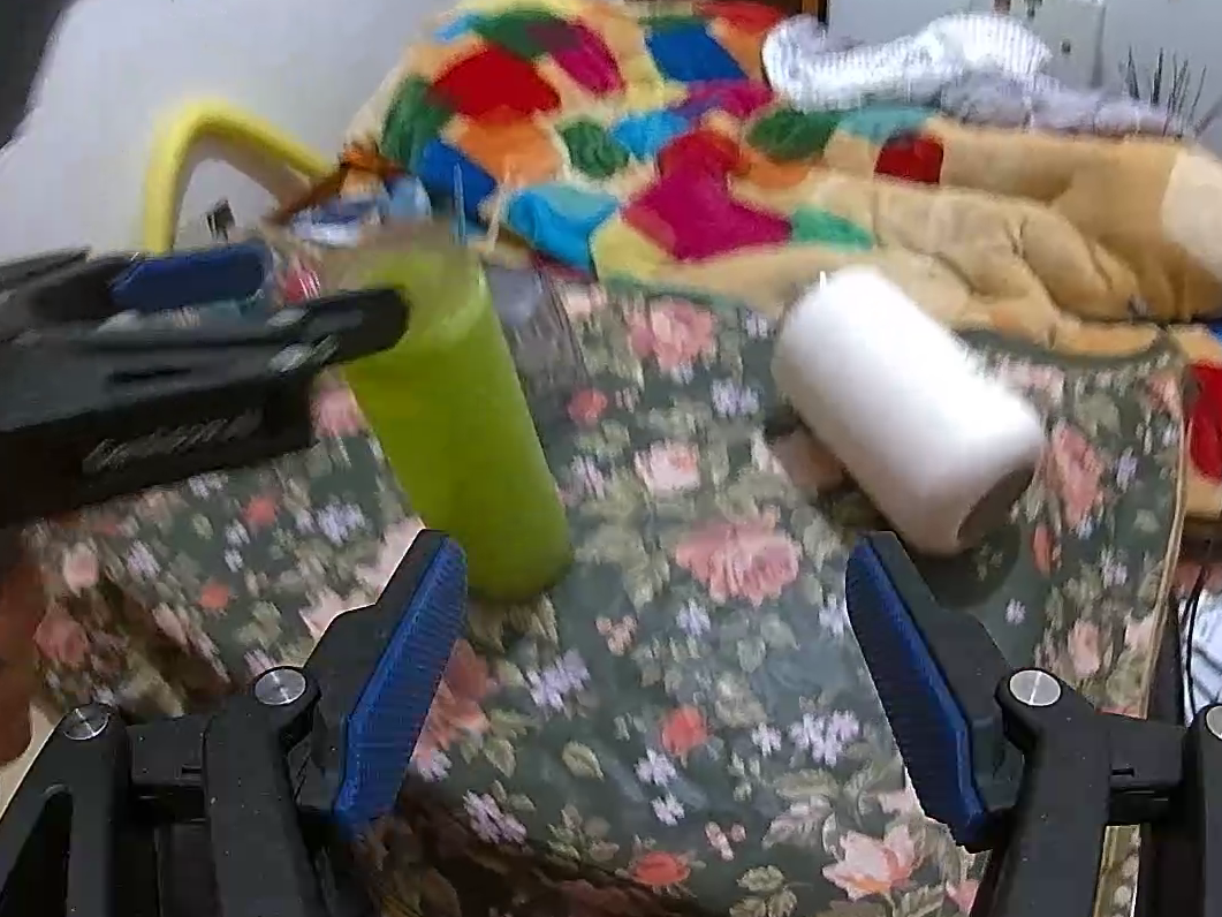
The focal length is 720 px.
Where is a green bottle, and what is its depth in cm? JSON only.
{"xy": [442, 400], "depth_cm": 23.8}
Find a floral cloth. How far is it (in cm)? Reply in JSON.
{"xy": [660, 853], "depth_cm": 23.6}
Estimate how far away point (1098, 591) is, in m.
0.348
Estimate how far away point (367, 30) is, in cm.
164.8
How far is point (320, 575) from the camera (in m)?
0.344
